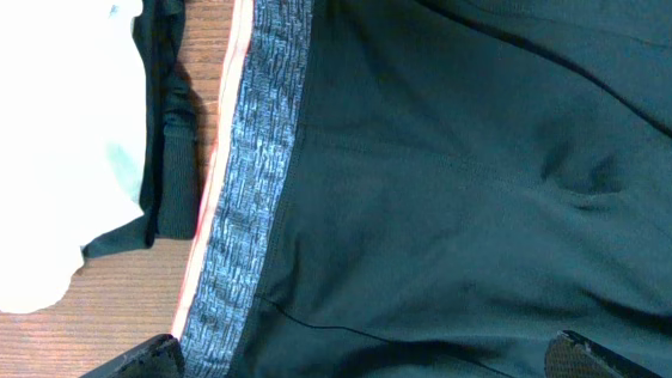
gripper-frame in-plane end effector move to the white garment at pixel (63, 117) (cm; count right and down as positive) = -14, -3
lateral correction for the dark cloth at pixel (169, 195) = left
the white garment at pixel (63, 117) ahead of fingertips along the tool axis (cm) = 11
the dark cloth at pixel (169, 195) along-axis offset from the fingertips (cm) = 14
